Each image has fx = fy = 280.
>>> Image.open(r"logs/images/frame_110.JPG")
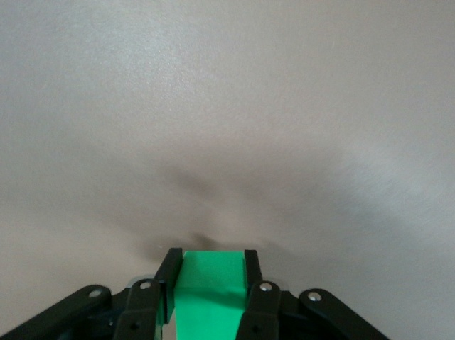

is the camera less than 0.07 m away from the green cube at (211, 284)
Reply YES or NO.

NO

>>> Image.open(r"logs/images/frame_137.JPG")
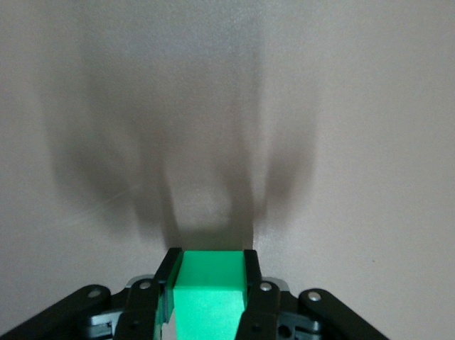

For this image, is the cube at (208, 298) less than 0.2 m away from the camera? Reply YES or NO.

YES

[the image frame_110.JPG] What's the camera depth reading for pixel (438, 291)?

approx. 0.195 m

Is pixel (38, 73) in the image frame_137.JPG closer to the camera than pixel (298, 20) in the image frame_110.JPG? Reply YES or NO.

YES

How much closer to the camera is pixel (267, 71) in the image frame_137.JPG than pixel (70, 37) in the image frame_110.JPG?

0.029 m

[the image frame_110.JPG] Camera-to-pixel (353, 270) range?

approx. 0.193 m

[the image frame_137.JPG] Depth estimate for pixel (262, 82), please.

approx. 0.140 m

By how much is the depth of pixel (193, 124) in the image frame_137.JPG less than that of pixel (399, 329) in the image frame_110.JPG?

0.056 m

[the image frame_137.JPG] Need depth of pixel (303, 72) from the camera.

approx. 0.138 m

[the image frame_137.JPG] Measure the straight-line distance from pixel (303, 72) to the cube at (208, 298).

approx. 0.120 m

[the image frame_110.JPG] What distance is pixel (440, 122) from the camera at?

approx. 0.173 m

